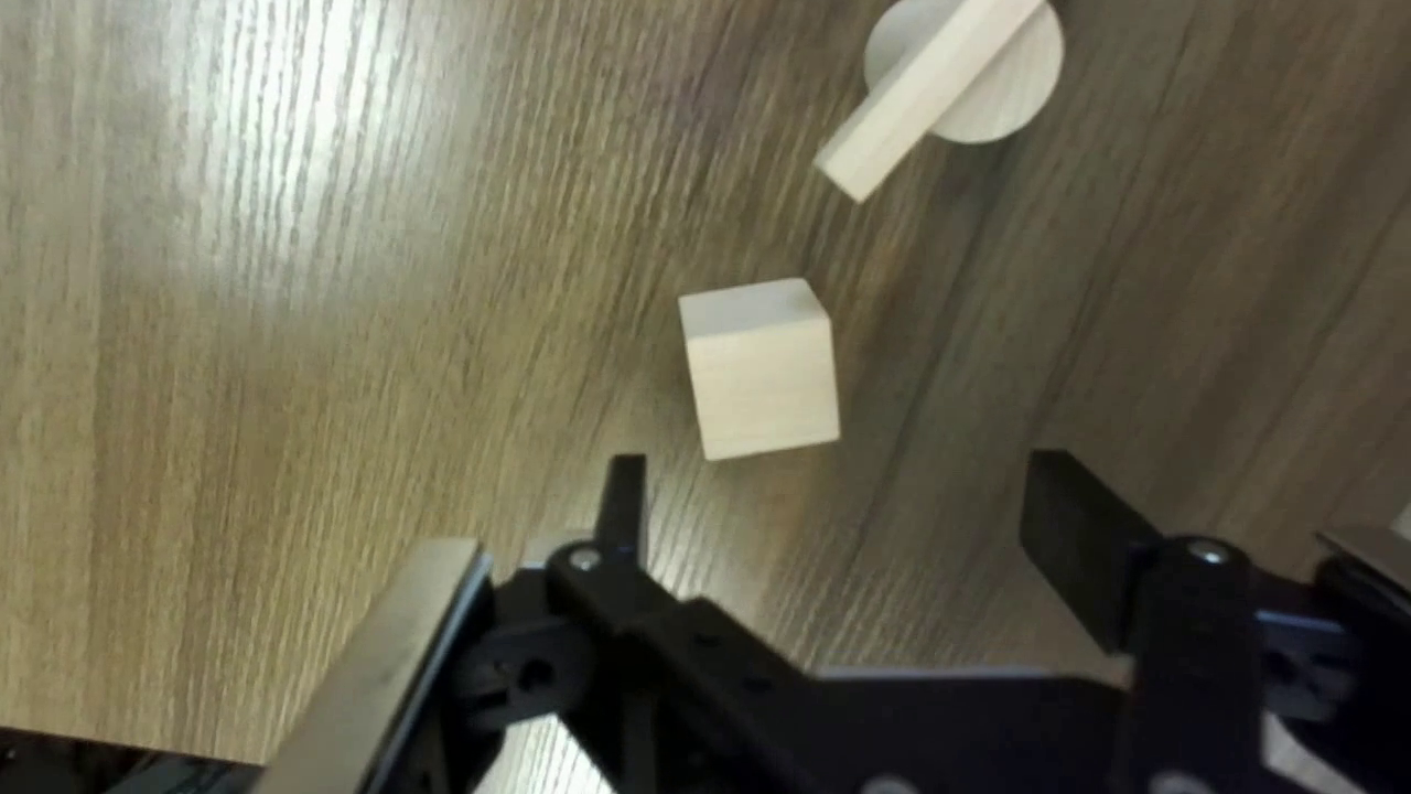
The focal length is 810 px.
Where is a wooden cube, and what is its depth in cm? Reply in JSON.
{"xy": [765, 381], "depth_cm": 16.9}
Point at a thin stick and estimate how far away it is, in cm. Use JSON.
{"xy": [930, 95], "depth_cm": 13.7}
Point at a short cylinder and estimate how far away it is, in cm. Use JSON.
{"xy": [1003, 95], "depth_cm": 14.5}
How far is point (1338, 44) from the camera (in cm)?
18.1
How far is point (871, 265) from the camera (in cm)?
19.4
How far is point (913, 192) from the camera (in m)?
0.187
